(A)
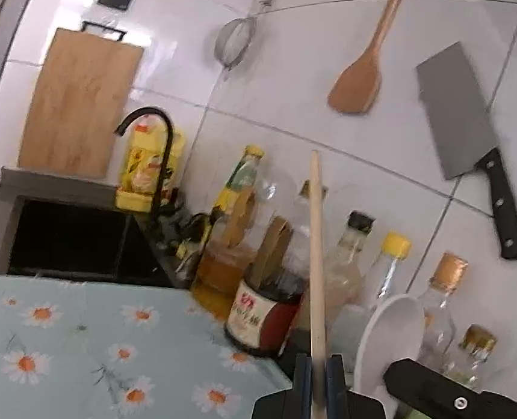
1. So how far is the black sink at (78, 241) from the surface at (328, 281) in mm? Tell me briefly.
About 717 mm apart.
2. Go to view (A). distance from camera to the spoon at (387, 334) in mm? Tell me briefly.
155 mm, roughly.
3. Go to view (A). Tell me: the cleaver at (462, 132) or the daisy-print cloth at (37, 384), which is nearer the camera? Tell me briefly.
Looks like the daisy-print cloth.
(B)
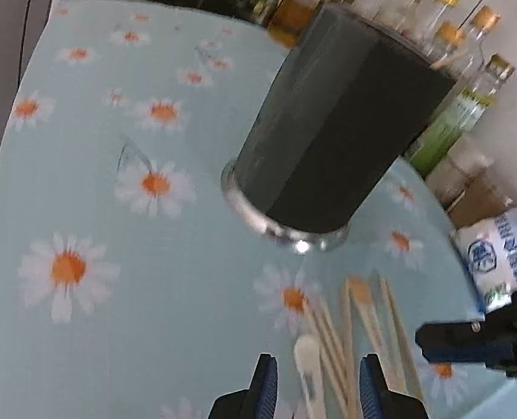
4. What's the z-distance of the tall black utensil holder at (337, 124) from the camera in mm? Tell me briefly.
Somewhere near 221 mm.
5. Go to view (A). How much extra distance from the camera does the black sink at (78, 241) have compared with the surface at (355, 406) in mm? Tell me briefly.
Around 812 mm deeper.
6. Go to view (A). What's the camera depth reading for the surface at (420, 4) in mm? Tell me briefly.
It's about 493 mm away.
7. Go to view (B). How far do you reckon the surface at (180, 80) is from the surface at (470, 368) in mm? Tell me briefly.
424 mm or so.
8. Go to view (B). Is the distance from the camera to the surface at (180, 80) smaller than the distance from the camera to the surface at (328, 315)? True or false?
False.
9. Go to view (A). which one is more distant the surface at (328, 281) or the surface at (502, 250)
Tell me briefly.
It would be the surface at (328, 281).
